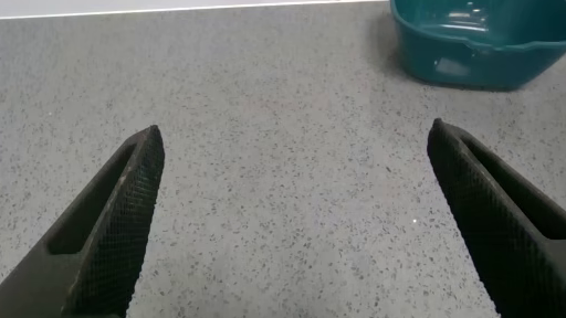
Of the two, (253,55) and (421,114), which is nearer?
(421,114)

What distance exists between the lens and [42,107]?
425 millimetres

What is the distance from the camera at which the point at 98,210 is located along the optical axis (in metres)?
0.09

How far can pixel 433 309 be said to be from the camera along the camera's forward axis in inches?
10.54

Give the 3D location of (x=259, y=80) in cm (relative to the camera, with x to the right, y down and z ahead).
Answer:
(-3.1, -10.4, 46.5)

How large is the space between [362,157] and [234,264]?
170 millimetres

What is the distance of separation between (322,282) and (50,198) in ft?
0.86

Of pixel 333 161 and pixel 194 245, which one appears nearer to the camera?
pixel 194 245

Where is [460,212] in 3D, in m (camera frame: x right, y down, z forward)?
(0.052, 0.016, 0.106)

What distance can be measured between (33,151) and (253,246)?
0.877 feet

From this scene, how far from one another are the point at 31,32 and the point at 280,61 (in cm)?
41.5

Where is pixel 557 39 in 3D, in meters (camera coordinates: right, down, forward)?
(0.335, -0.147, 0.440)

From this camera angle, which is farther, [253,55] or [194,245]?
[253,55]

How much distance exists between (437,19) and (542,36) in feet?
0.45

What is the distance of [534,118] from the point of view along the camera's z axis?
415 millimetres

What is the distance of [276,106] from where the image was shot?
42.7 cm

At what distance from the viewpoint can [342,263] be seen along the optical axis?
0.29 m

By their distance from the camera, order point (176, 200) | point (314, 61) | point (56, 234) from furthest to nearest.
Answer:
point (314, 61)
point (176, 200)
point (56, 234)

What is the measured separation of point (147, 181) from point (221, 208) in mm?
225

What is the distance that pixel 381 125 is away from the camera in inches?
15.99

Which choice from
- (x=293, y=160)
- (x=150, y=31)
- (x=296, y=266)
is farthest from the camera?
(x=150, y=31)

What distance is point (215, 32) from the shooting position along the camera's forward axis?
55.0 centimetres

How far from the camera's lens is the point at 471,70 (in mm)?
422
